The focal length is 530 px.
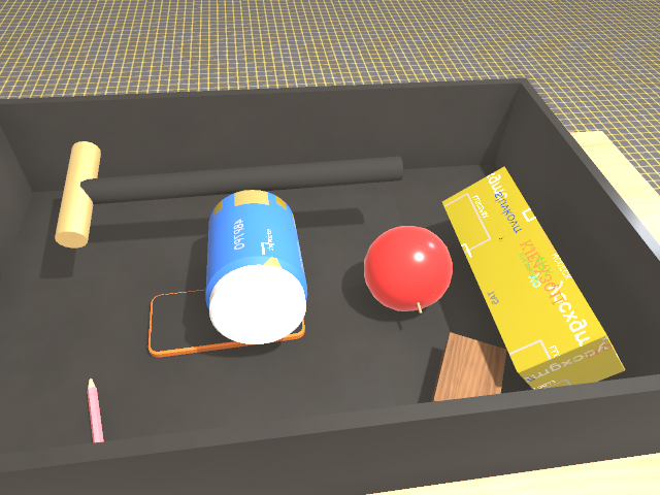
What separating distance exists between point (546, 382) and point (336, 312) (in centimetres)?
19.7

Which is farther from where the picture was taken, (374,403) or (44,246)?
(44,246)

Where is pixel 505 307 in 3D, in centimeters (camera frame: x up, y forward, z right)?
(-5.1, 44.6, 14.9)

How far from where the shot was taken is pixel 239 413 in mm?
443

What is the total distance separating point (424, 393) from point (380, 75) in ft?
6.234

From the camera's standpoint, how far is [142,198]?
50.5cm

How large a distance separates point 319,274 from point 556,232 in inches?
10.21

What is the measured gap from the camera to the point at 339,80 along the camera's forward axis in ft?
6.964

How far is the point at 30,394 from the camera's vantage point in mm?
447

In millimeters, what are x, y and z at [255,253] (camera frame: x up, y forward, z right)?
(-5, 430, -61)

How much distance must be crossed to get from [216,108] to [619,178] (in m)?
0.522

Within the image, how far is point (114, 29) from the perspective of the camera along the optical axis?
7.761ft

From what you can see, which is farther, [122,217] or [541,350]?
[122,217]

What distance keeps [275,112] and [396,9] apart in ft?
7.624

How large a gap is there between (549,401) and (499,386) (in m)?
0.104

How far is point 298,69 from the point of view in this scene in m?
2.174

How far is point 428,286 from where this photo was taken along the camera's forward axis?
0.471 metres

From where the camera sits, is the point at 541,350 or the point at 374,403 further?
the point at 374,403

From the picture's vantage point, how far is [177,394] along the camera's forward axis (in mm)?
452

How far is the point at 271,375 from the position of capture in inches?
18.44

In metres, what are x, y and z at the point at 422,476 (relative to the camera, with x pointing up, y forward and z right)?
(-0.172, 0.394, 0.069)

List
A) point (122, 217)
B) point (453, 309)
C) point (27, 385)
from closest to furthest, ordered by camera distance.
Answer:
point (27, 385), point (453, 309), point (122, 217)

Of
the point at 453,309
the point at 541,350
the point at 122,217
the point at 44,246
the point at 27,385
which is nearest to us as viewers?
the point at 541,350
